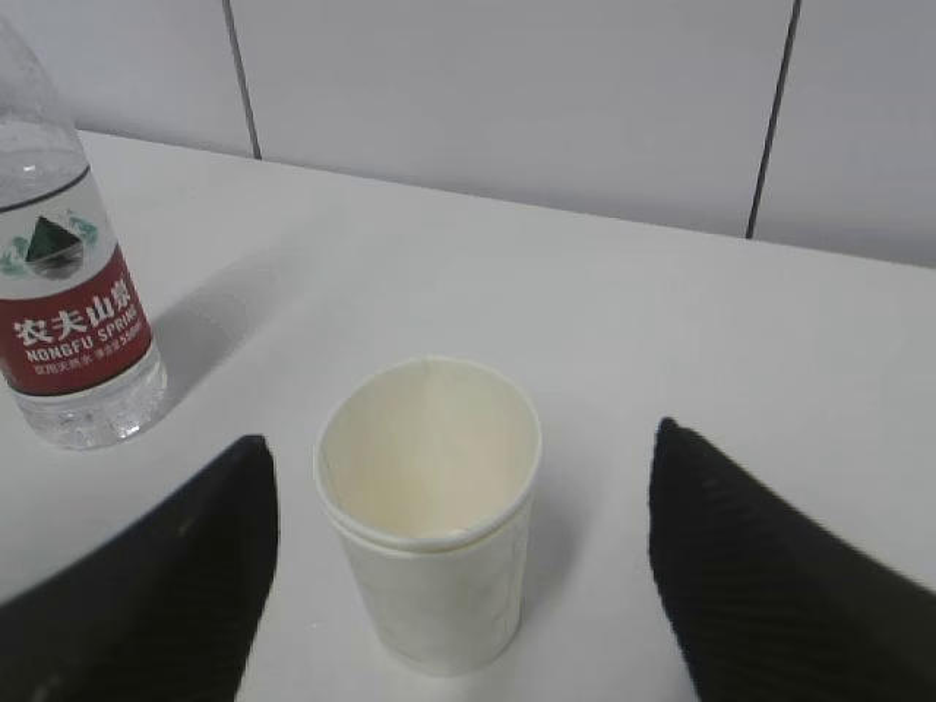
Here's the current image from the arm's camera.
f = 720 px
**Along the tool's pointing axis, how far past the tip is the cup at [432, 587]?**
51 mm from the fingertips.

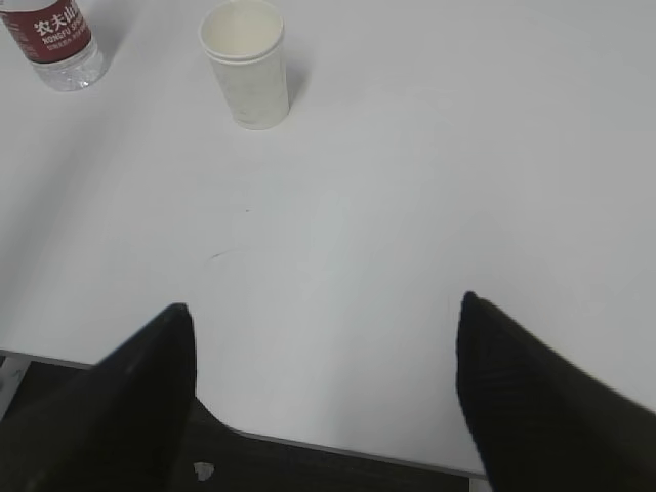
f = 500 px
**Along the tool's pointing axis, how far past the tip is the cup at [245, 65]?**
309 mm from the fingertips.

